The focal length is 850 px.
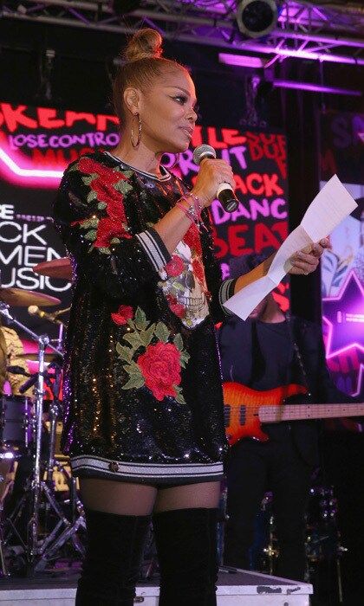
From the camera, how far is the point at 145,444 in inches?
68.2

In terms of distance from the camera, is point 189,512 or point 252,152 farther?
point 252,152

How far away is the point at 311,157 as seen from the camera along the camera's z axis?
709 centimetres

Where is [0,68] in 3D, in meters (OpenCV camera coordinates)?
(-1.42, -1.83, 6.60)

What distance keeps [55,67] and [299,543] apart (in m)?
4.23

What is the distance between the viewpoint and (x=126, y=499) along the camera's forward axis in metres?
1.71

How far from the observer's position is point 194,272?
193 cm

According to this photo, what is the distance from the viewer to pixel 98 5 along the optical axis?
20.3 ft

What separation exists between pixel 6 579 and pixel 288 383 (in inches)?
68.4

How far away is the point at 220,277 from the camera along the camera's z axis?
7.13ft

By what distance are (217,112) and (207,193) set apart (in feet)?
17.5

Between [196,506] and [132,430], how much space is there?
0.71 ft

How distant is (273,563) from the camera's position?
4.98 meters

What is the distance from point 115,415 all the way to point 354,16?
559 centimetres

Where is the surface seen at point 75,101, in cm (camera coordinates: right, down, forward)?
(-83, -158, 665)

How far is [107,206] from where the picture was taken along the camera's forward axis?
6.00 ft

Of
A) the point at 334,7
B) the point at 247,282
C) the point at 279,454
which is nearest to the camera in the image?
the point at 247,282

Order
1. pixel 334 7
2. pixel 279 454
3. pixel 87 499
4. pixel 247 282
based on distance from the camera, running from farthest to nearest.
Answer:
pixel 334 7
pixel 279 454
pixel 247 282
pixel 87 499

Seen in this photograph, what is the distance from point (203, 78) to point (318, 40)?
3.25 ft

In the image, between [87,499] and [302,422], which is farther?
[302,422]

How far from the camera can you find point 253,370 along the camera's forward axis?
4.50 meters

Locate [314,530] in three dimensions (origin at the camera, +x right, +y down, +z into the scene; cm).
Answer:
(81, 140, 521)

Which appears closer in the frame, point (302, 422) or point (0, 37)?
point (302, 422)
